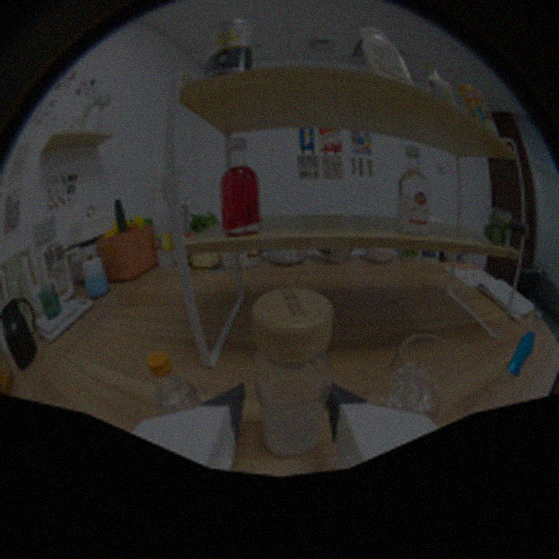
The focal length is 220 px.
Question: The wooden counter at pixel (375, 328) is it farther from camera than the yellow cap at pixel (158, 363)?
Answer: Yep.

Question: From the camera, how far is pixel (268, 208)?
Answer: 77.0 in.

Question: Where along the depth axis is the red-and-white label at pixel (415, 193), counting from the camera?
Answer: 6.8 in.

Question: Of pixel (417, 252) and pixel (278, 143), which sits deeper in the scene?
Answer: Pixel (278, 143).

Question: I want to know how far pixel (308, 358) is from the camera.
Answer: 3.8 in.

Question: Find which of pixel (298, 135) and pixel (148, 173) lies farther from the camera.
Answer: Pixel (298, 135).

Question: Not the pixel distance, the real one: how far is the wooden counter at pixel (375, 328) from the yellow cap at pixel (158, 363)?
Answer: 11.9 in.

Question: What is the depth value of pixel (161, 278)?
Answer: 22.6 in.

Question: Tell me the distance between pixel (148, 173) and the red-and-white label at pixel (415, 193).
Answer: 56.6 in.

